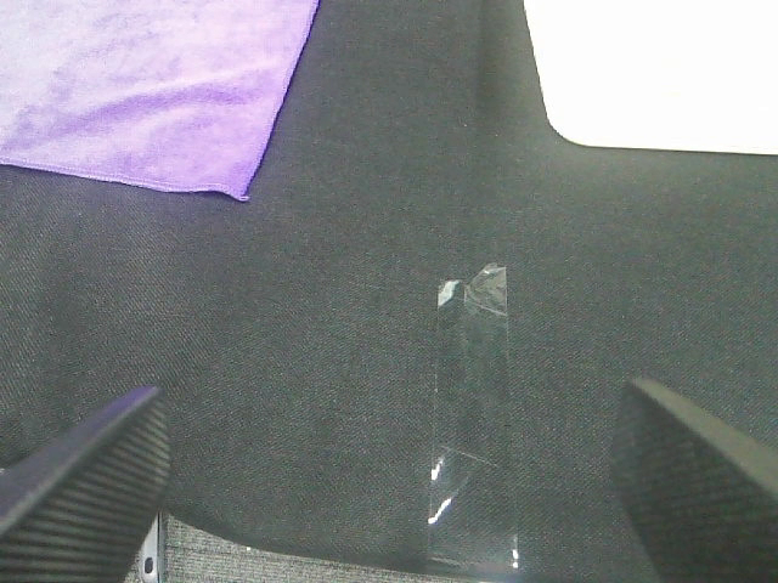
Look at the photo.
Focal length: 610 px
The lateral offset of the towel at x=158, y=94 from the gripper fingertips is 17 cm left.
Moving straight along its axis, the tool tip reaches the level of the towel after 39 cm.
